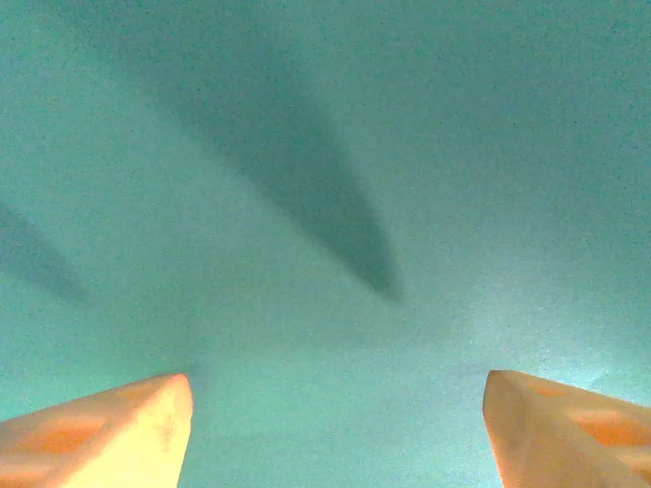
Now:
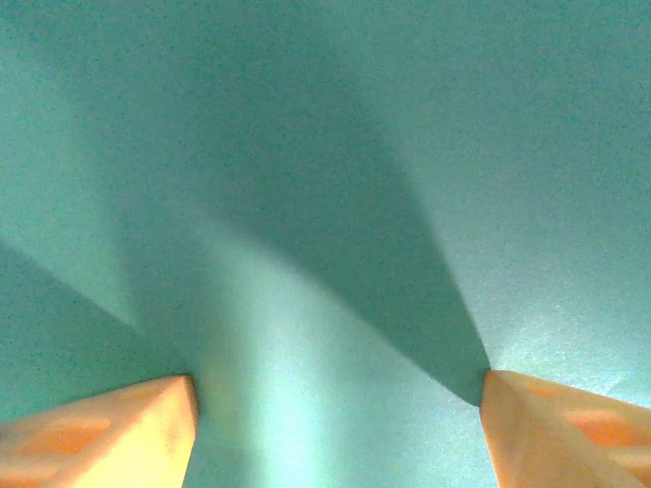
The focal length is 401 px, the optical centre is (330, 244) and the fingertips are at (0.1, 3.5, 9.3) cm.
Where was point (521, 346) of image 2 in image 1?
[509, 344]
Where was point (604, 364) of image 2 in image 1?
[585, 361]
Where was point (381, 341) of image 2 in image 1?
[382, 337]
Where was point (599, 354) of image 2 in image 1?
[580, 352]
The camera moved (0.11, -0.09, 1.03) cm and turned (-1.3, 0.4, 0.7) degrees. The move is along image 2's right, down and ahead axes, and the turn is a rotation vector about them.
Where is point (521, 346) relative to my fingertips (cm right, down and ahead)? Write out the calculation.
Same point in image 1: (509, 344)
Lens distortion: small
Without the rotation = (509, 344) rotated by (1.3, -0.4, -0.7) degrees = (506, 332)
Disparity in x = 506 - 521 = -15 px
Pixels from centre = 506 - 330 = 176 px
Depth = (focal length * move right - pixels from centre * move ahead) / disparity = (401 * 0.11 - 176 * 1.03) / (-15) = (44.11 - 181.28) / (-15) = -137.17 / (-15) = 9.1 cm
Right of the camera = (x - centre x) * depth / focal length = (521 - 330) * 9.1 / 401 = 4.3 cm
Down from the camera = (y - centre y) * depth / focal length = (346 - 244) * 9.1 / 401 = 2.3 cm
Offset = (right, down, depth) - fingertips = (4.3, 2.3, 9.1) - (0.1, 3.5, 9.3) = (4.2, -1.2, -0.2) cm
Between the fingers? maybe
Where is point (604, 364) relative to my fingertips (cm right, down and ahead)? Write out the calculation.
Same point in image 1: (585, 361)
Lens distortion: small
Without the rotation = (585, 361) rotated by (1.3, -0.4, -0.7) degrees = (581, 348)
Disparity in x = 581 - 604 = -23 px
Pixels from centre = 581 - 330 = 251 px
Depth = (focal length * move right - pixels from centre * move ahead) / disparity = (401 * 0.11 - 251 * 1.03) / (-23) = (44.11 - 258.53) / (-23) = -214.42 / (-23) = 9.3 cm
Right of the camera = (x - centre x) * depth / focal length = (604 - 330) * 9.3 / 401 = 6.4 cm
Down from the camera = (y - centre y) * depth / focal length = (364 - 244) * 9.3 / 401 = 2.8 cm
Offset = (right, down, depth) - fingertips = (6.4, 2.8, 9.3) - (0.1, 3.5, 9.3) = (6.3, -0.7, 0.0) cm
Between the fingers? no
